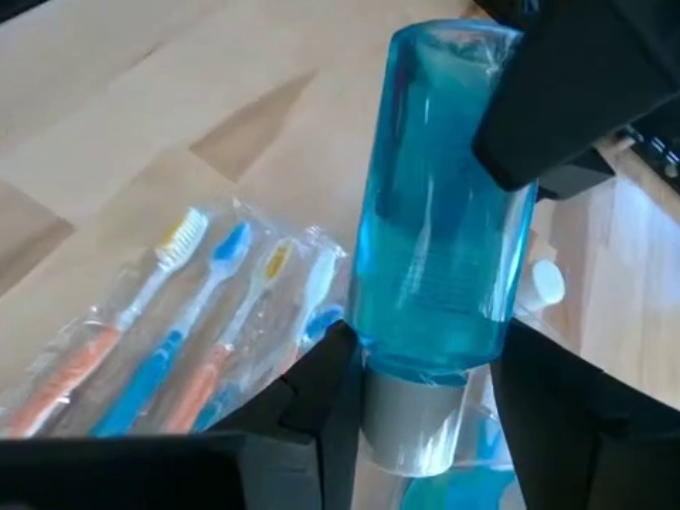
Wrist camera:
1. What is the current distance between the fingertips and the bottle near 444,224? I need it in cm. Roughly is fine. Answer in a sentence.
The gap is 4 cm.
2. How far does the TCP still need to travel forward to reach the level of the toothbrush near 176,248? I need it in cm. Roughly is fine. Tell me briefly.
11 cm.
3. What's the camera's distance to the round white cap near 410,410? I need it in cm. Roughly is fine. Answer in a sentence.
It's about 9 cm away.
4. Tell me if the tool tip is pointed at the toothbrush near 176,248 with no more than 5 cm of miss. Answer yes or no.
no
